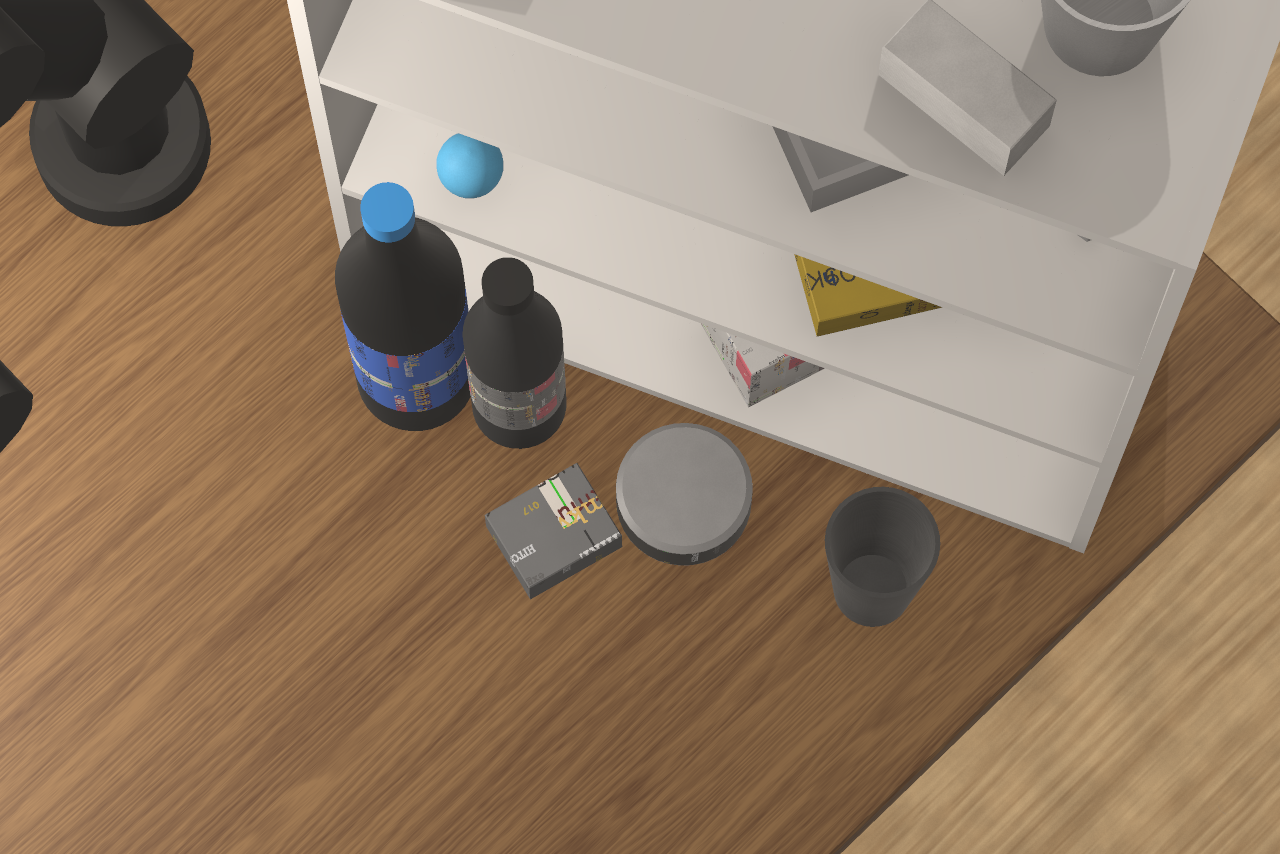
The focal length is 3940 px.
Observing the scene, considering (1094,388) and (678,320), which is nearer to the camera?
(1094,388)

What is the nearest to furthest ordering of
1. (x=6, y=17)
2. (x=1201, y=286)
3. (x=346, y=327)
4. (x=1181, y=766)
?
(x=6, y=17), (x=346, y=327), (x=1201, y=286), (x=1181, y=766)

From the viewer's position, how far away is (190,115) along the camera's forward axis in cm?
252.1

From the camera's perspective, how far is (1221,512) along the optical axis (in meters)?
3.44

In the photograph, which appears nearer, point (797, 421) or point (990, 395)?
point (990, 395)

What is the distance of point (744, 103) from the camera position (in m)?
2.00

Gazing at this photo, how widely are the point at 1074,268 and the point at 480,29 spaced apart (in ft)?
1.17

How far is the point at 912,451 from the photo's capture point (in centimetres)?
248.0

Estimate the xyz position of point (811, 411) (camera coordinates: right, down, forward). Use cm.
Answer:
(10.8, -1.0, 248.8)

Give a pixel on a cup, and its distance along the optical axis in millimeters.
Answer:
[880, 553], 2462 millimeters

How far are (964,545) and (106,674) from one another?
54.1cm

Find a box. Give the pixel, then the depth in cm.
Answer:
(966,86), 196.0 cm

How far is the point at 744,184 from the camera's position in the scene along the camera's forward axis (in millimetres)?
2167

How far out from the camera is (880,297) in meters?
2.30

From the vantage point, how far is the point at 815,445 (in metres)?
2.48

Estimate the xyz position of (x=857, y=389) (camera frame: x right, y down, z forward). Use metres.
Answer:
(0.137, -0.024, 2.493)

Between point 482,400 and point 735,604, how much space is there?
20.5 cm

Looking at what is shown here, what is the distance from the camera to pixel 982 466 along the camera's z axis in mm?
2477

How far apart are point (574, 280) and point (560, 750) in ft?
1.00
